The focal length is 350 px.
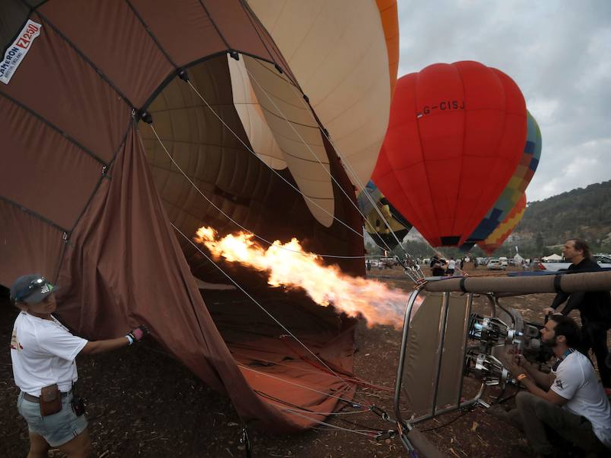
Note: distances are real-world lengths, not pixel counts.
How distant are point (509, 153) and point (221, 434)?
10981mm

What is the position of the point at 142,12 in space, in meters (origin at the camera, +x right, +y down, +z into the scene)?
(-1.63, -2.16, 3.46)

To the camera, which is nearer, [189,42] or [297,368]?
[189,42]

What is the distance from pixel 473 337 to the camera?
2.80 meters

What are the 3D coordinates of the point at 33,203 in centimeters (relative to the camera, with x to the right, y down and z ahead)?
(-258, -24, 326)

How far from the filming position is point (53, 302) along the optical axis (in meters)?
2.17

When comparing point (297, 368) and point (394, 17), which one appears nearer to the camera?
point (297, 368)

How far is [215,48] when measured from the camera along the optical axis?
12.4 feet

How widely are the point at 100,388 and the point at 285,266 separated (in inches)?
157

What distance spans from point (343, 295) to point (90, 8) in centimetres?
554

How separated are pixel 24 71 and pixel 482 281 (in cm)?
424

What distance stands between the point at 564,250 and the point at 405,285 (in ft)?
31.6

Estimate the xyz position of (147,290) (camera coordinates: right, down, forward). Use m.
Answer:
(-1.32, 0.51, 2.89)

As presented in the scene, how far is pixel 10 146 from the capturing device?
326 centimetres

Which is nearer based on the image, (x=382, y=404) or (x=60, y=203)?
(x=60, y=203)

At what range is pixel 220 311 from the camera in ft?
21.2

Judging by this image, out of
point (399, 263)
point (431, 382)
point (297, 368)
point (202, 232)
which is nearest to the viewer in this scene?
point (431, 382)

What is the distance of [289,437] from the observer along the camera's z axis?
3.23m

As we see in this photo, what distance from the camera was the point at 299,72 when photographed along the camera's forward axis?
5582 millimetres

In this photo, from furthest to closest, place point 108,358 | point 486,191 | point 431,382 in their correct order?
point 486,191 → point 108,358 → point 431,382

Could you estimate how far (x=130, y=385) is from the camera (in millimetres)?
3592

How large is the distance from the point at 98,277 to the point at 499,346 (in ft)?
11.1

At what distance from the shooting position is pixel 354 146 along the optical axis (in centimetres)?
652
